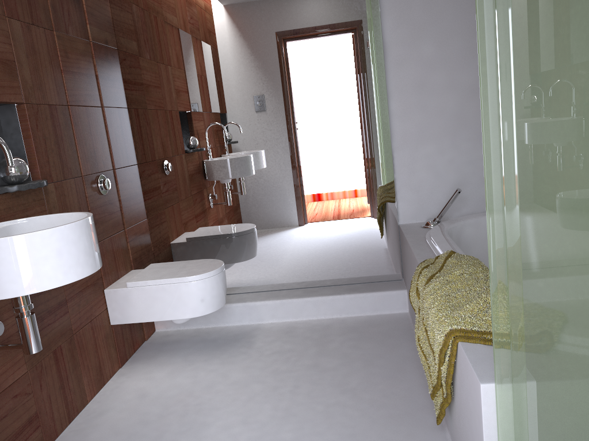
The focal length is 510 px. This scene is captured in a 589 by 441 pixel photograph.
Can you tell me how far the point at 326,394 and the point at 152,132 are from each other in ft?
5.68

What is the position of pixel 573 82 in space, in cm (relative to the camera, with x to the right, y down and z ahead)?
(37, -18, 67)

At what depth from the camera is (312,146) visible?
9.21 feet

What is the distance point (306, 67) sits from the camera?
8.95 feet

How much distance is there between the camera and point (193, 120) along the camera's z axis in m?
2.84

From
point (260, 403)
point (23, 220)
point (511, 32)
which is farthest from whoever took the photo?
point (260, 403)

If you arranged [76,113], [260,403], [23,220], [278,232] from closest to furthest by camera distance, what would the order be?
[23,220] < [260,403] < [76,113] < [278,232]

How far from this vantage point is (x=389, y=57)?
2698 millimetres

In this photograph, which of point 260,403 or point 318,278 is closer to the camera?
point 260,403

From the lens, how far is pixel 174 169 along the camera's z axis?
2.91 metres

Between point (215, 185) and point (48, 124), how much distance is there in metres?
1.00

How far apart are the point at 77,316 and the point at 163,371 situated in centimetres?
49

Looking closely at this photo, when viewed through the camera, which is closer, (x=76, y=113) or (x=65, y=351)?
(x=65, y=351)

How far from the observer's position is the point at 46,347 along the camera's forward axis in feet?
6.38

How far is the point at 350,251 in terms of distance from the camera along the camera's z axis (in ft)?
9.52

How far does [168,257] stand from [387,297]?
4.22 feet

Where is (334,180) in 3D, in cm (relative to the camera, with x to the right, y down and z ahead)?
(22, -22, 283)

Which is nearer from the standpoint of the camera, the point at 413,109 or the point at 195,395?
the point at 195,395

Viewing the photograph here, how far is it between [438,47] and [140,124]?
5.49 ft

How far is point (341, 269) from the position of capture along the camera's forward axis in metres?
2.93

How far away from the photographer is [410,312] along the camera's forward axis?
8.72ft

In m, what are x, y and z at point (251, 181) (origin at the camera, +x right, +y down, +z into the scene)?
(-0.24, -0.22, 2.88)

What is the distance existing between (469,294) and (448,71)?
1.54m
